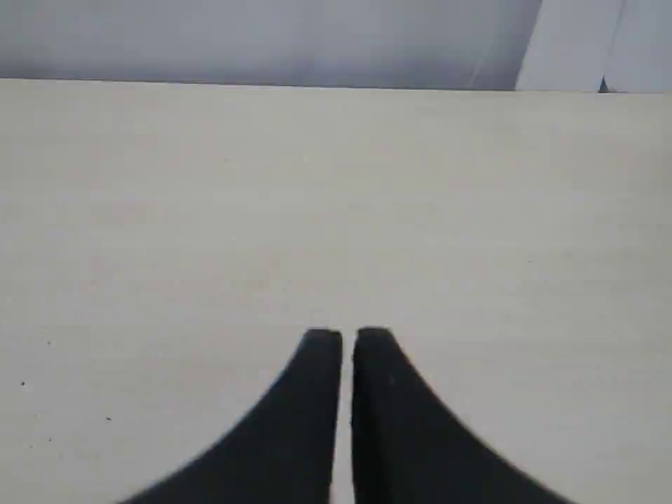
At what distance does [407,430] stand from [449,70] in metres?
0.663

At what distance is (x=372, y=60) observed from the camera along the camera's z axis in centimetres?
68.1

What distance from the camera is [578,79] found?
0.694 m

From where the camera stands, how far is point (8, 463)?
28.3cm

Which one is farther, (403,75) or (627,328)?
(403,75)

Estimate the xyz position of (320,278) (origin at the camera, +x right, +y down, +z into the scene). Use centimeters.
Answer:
(-1.0, 1.7, 40.4)

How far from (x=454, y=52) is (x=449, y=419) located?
65.2cm

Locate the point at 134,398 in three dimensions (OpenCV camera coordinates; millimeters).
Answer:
(-101, 73, 316)

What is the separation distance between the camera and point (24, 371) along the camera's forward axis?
1.069 feet

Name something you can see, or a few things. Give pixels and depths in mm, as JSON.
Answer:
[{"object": "grey wall", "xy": [204, 33], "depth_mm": 650}]

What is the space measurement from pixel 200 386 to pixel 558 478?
0.179 m

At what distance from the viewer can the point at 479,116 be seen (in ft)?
2.071

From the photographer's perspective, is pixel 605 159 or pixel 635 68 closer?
pixel 605 159

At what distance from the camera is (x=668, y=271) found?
17.10 inches

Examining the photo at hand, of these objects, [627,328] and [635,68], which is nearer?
[627,328]

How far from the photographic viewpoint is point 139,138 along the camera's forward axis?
546 mm

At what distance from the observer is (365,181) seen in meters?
0.510

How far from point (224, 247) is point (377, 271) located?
10.5cm
